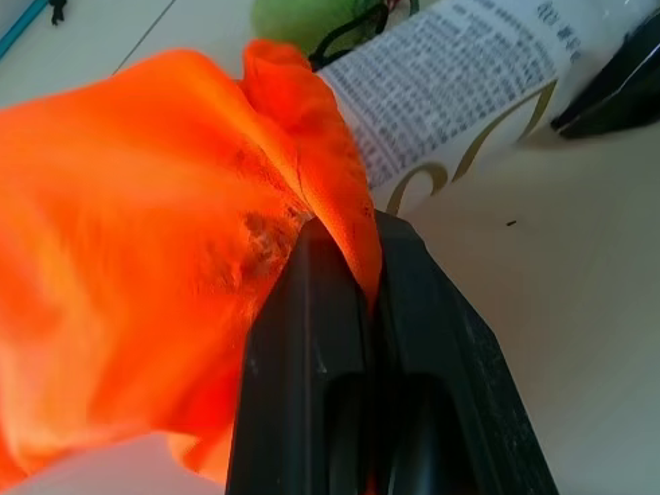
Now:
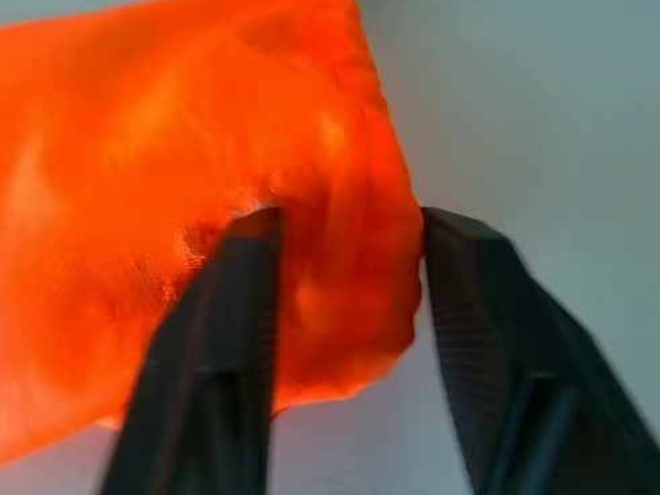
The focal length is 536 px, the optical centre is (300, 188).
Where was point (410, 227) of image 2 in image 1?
moved
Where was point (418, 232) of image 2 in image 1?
moved
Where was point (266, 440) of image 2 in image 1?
on the gripper
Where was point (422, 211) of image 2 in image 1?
on the gripper
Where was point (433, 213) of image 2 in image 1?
on the gripper
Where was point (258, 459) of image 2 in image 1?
on the gripper
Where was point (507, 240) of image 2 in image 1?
on the gripper
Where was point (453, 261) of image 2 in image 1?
on the gripper
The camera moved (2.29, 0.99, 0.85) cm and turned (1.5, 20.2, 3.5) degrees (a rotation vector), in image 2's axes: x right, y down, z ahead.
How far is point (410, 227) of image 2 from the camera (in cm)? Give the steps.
In image 1: it moved, so can't triangulate
Depth by eye: about 10.1 cm
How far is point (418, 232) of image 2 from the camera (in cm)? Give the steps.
In image 1: it moved, so can't triangulate
Depth by eye: about 10.1 cm
